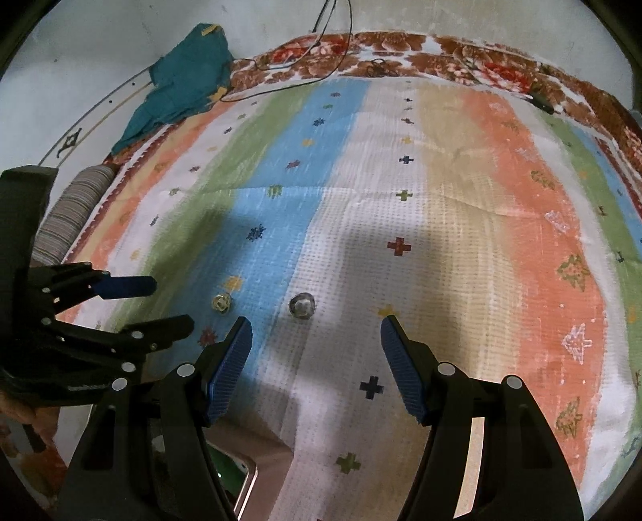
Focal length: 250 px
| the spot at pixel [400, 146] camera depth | 27.4 centimeters. |
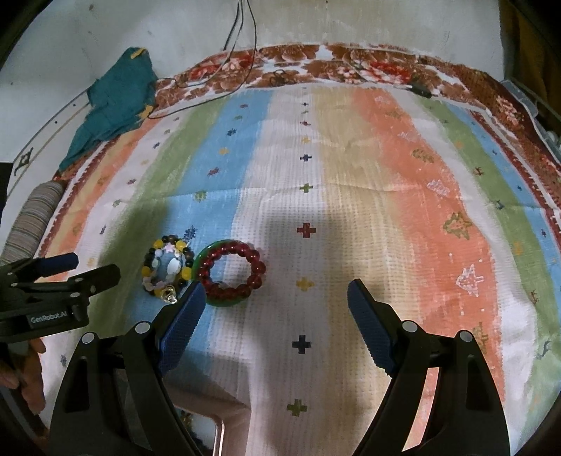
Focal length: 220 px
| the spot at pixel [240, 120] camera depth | 40.2 centimeters. |
